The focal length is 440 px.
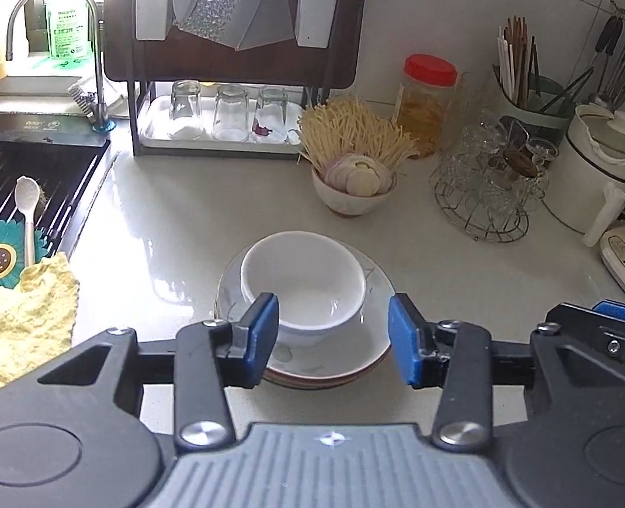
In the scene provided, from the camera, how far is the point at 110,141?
0.65 meters

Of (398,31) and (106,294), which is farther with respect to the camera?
(398,31)

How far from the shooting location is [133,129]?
594 mm

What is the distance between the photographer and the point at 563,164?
2.145 ft

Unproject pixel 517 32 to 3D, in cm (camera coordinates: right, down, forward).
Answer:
(33.6, -35.6, 59.3)

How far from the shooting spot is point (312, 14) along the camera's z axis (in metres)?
0.52

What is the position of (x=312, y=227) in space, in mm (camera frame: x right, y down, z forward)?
(0, -36, 588)

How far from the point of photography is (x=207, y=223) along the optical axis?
560 mm

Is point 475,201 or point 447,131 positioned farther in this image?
point 447,131

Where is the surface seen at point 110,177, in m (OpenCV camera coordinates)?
(-0.299, -0.105, 0.591)

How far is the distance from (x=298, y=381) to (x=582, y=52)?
2.690 ft

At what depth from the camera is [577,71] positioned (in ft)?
2.39

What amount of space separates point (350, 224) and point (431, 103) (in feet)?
0.88

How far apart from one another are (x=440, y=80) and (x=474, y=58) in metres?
0.13

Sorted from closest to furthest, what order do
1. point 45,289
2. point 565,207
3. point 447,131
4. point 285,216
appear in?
point 45,289
point 285,216
point 565,207
point 447,131

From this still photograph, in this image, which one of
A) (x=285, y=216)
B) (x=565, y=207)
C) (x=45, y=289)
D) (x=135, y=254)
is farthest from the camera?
(x=565, y=207)

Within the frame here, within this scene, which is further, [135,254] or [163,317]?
[135,254]

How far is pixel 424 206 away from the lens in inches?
25.89

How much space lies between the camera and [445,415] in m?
0.07

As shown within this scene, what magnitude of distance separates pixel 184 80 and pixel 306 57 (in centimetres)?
20.0

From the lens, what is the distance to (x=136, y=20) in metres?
0.48

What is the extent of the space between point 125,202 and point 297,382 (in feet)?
1.16

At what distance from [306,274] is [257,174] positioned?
237 millimetres
